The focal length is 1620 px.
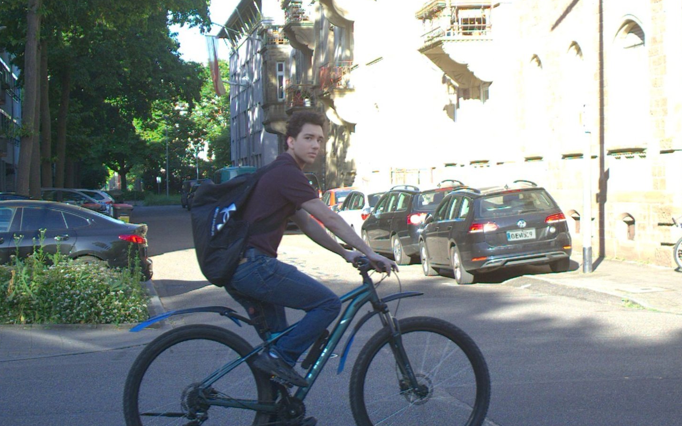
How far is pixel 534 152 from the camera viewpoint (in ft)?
115

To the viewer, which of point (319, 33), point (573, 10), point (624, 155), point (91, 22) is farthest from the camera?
point (319, 33)

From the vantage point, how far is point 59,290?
60.0 feet

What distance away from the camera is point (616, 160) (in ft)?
92.8

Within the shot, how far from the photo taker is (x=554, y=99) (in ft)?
112

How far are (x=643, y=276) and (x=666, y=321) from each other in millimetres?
6522

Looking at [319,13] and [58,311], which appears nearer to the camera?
[58,311]

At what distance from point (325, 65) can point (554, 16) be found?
121 feet

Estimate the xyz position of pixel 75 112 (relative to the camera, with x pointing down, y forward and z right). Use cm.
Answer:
(-449, 7244, -1189)

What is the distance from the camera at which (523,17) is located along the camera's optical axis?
3526 centimetres

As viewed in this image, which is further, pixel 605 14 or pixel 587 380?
pixel 605 14

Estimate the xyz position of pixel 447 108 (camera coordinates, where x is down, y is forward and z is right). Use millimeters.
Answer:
(-3329, 52046, 3404)

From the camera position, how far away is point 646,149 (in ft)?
86.7

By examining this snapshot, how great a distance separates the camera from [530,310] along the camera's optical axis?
762 inches

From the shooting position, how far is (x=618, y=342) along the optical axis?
14.4m

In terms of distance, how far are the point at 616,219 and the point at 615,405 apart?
18.2 metres

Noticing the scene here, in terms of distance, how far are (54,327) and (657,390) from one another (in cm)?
867

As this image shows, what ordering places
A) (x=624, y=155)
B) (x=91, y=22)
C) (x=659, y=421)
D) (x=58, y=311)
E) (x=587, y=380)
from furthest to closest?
(x=91, y=22), (x=624, y=155), (x=58, y=311), (x=587, y=380), (x=659, y=421)

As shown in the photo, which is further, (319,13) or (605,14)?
(319,13)

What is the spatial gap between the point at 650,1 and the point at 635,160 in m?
2.75

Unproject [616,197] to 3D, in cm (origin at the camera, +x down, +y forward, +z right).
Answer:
(-26, 2812, 477)

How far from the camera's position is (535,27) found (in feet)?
114

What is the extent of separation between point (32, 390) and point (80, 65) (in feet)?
204
